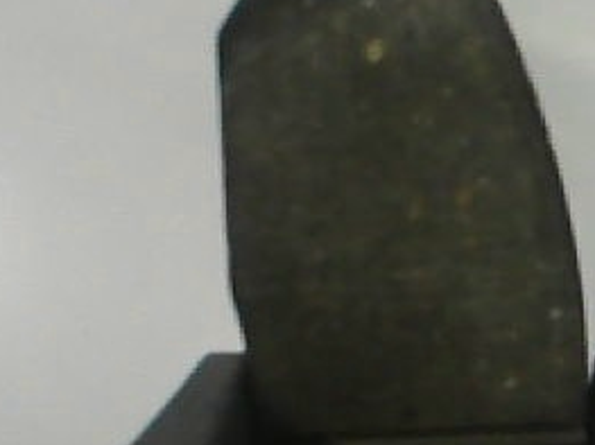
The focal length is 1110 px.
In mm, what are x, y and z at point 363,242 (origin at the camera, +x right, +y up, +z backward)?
(7, -2, -114)

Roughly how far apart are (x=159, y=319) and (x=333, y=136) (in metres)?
1.300

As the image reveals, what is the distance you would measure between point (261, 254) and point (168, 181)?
1.449 metres

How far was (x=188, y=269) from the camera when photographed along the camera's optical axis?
4.743 ft

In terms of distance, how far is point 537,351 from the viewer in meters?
0.113

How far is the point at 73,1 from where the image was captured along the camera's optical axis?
6.013 ft

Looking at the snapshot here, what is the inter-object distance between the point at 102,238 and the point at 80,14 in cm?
48.3

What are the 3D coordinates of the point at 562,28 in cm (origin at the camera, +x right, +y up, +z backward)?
(42.0, 31.0, -172.9)

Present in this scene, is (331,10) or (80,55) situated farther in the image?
(80,55)

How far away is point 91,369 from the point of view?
135.7cm

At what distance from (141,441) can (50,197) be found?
147.6 centimetres

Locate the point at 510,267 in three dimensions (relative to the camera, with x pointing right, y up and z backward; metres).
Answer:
(0.021, -0.005, -0.112)

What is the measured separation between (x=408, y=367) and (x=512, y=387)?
0.011 meters

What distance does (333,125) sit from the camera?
0.114 m

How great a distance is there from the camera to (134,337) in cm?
138.3

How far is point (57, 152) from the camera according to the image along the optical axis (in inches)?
63.14

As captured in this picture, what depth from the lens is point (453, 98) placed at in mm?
111

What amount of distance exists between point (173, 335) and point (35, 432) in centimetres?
18.6

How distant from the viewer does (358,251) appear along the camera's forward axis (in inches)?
4.49
